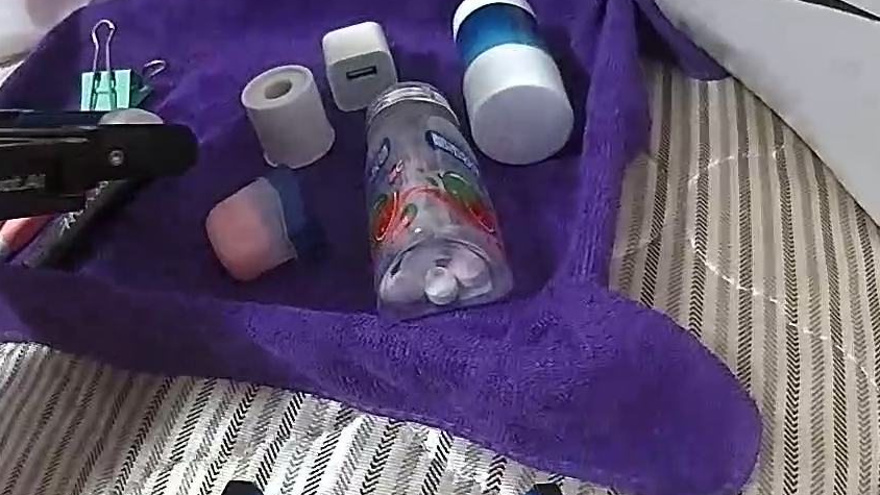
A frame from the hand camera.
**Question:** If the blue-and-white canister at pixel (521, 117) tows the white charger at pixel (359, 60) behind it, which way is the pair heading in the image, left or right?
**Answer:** right

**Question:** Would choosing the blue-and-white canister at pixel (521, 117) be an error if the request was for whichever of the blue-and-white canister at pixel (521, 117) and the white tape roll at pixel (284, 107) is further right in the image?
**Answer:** no

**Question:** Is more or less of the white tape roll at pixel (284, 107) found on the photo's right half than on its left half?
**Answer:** less

